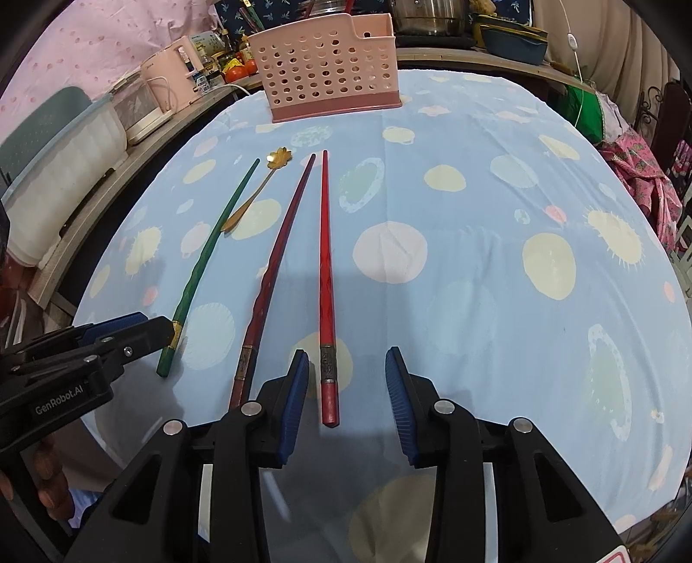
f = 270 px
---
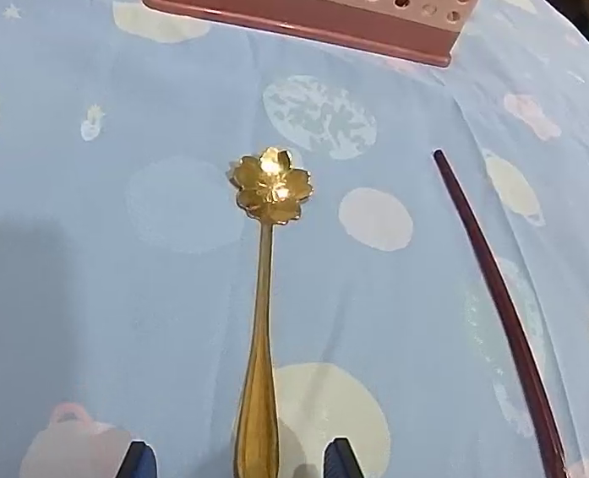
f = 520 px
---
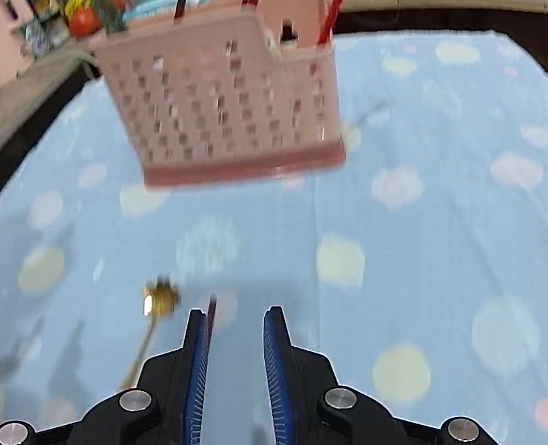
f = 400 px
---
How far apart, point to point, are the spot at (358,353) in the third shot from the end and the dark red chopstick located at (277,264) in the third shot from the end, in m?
0.081 meters.
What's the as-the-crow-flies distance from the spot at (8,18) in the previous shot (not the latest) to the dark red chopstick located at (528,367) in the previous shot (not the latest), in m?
0.275 meters.
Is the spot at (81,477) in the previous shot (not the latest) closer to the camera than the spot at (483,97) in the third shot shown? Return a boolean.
True
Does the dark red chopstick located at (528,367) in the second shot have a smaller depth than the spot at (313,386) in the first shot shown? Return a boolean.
False
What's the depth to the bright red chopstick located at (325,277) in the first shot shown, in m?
0.157 meters.
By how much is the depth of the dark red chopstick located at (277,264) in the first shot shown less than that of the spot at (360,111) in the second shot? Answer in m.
0.064 meters.
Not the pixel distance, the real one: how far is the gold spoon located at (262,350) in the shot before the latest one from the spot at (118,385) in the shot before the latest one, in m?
0.043 meters.
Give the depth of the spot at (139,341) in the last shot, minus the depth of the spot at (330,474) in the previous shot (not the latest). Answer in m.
0.145 meters.
